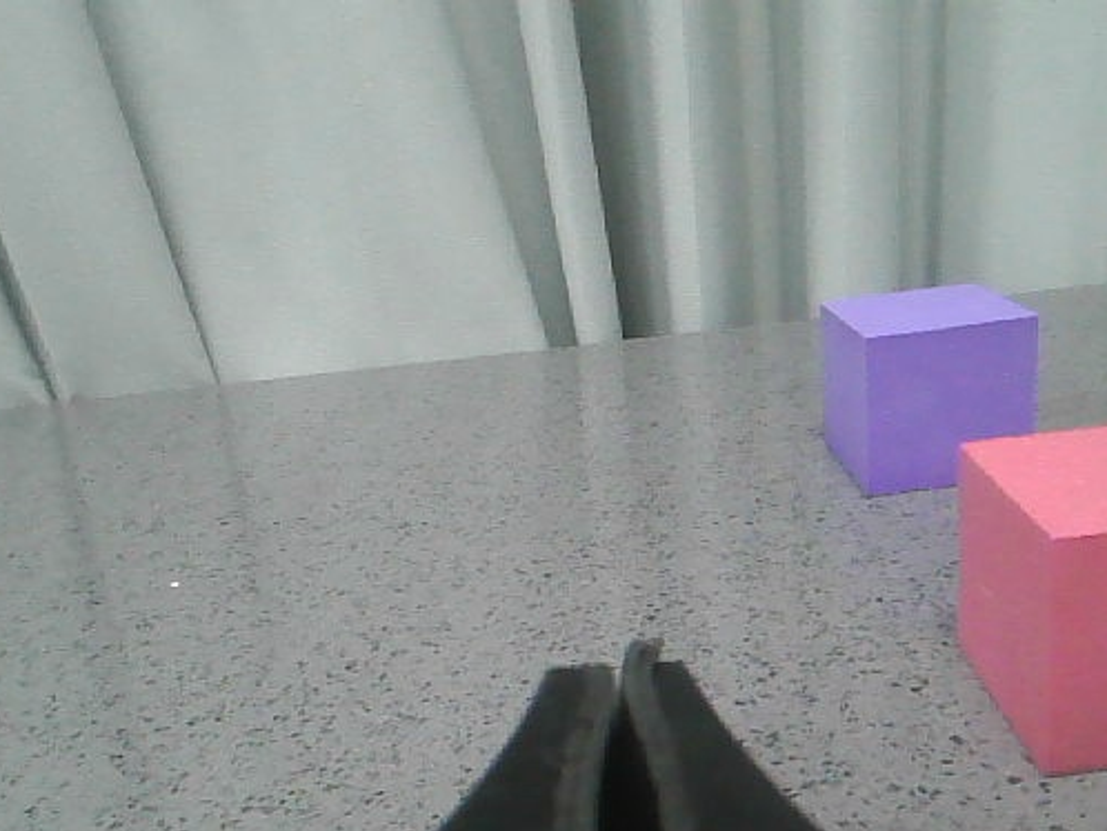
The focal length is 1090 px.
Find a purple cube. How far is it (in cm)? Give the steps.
Location: (930, 367)
Endpoints: (826, 393), (1035, 384)
Span in pixels = sqrt((1035 - 826)^2 + (393 - 384)^2) = 209 px
Actual span: about 7.5 cm
Depth = focal length * actual span / span in pixels = 1090 * 7.5 / 209 = 39.1 cm
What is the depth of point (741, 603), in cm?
32.7
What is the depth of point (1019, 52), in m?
0.599
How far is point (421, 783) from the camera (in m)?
0.262
